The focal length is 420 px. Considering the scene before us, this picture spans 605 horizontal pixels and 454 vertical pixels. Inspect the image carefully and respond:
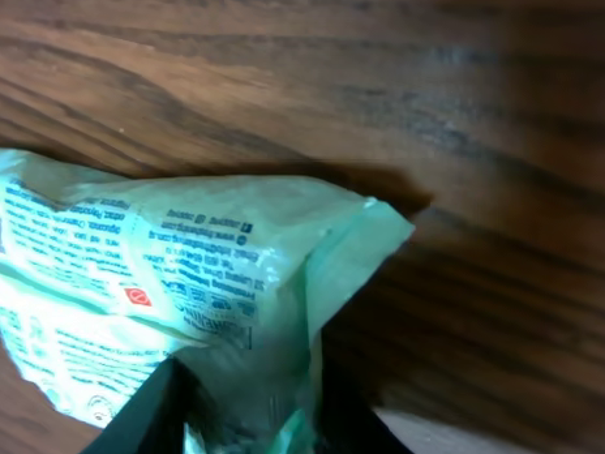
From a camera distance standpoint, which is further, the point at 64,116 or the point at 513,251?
the point at 64,116

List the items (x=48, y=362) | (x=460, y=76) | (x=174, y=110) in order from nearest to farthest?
(x=460, y=76)
(x=174, y=110)
(x=48, y=362)

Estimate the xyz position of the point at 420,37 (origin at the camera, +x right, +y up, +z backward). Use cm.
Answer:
(1.8, 3.0, -6.8)

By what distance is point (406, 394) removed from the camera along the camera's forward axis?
3.57 inches

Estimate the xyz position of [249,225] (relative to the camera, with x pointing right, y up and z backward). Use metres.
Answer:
(-0.010, 0.000, -0.076)

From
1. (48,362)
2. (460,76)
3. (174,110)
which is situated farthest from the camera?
(48,362)

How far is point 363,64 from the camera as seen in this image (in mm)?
72

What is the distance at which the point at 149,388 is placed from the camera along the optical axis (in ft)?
0.244

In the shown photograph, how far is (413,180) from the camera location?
7.5 centimetres

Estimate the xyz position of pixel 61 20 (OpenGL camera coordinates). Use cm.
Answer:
(-5.7, 4.9, -9.4)

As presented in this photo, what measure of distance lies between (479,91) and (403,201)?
0.021m

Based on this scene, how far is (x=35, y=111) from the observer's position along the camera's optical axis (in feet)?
0.354

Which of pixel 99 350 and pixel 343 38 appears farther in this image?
pixel 99 350

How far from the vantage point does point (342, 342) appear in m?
0.093

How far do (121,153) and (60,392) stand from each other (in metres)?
0.076

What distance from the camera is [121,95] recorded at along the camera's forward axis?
95mm

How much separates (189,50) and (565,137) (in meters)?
0.068

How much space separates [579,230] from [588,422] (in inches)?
1.38

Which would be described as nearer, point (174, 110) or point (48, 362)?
point (174, 110)

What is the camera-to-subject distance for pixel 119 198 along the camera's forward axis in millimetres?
90

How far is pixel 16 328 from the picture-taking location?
0.373 ft

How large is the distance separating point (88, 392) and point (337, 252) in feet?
0.288
